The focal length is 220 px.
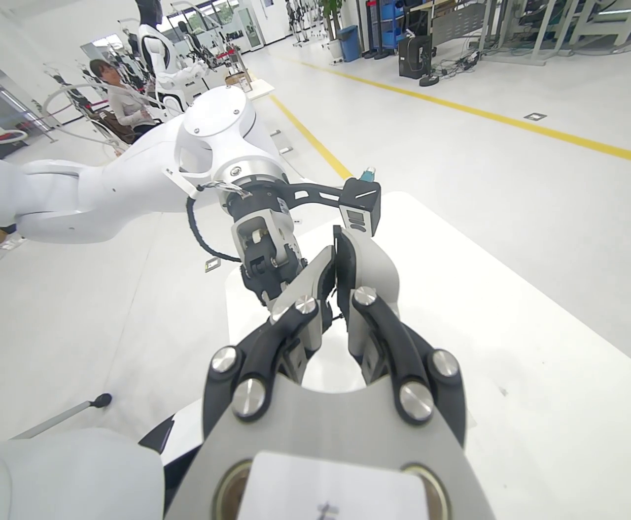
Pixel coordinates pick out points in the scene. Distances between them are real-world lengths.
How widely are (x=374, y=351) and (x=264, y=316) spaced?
48.9cm

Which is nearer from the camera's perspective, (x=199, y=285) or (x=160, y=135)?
(x=160, y=135)

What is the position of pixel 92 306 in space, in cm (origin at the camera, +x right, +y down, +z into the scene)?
(-193.1, 50.0, 175.3)

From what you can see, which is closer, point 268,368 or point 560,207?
point 268,368

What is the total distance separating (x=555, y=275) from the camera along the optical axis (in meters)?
1.05

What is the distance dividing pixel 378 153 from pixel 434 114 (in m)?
0.84

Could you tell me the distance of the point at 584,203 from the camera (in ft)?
4.11

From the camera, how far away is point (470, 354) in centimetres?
37.3

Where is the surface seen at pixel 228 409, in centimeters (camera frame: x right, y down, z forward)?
(-2.8, 4.3, 5.7)

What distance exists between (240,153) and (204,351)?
1.43 m

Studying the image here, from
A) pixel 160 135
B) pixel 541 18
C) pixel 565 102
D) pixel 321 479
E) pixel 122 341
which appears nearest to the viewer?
pixel 321 479

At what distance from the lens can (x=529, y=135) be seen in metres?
1.76

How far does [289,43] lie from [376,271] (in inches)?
306.30

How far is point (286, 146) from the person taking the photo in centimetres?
283.9

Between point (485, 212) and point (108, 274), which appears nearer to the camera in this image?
point (485, 212)

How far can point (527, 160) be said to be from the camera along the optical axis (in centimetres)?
159.0

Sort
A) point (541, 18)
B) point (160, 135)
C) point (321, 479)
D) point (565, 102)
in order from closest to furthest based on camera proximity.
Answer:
1. point (321, 479)
2. point (160, 135)
3. point (565, 102)
4. point (541, 18)

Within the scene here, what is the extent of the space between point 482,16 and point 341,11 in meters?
2.88

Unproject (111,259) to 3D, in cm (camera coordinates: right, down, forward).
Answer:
(-218.2, 15.5, 214.9)

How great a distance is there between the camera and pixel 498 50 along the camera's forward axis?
2.94 metres

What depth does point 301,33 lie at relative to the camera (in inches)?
215.59

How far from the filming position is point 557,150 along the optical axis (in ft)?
5.16

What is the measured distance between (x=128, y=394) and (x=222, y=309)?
2.002 feet
